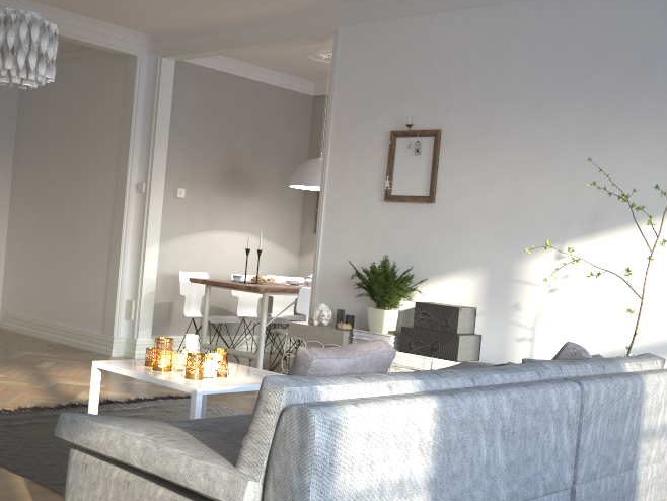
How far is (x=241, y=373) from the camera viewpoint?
400cm

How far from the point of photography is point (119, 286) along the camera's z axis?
25.2ft

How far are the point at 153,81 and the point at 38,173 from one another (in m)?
1.76

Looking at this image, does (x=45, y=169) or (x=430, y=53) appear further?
(x=45, y=169)

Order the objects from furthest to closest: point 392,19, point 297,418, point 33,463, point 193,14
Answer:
point 193,14
point 392,19
point 33,463
point 297,418

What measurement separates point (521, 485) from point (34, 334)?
21.1 ft

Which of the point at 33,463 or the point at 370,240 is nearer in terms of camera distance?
the point at 33,463

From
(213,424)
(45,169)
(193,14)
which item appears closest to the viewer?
(213,424)

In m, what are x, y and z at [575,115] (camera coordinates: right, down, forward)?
(1.36, -0.77, 5.20)

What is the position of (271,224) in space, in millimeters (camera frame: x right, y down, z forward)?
(-633, -261, 9068)

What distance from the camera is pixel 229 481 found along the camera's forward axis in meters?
2.34

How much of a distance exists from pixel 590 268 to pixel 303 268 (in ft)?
15.1

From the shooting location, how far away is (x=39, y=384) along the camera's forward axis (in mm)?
5973

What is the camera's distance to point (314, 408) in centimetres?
226

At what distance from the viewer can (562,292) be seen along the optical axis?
5184 mm

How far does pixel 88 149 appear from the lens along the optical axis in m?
8.11

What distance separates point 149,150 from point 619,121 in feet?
13.6

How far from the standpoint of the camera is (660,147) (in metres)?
4.88

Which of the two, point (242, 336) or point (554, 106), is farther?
point (242, 336)

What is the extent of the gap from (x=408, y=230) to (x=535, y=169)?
3.14 ft

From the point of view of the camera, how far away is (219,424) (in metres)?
3.14

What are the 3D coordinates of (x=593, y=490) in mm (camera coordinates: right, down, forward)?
(977, 904, 3449)

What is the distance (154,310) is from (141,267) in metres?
0.50
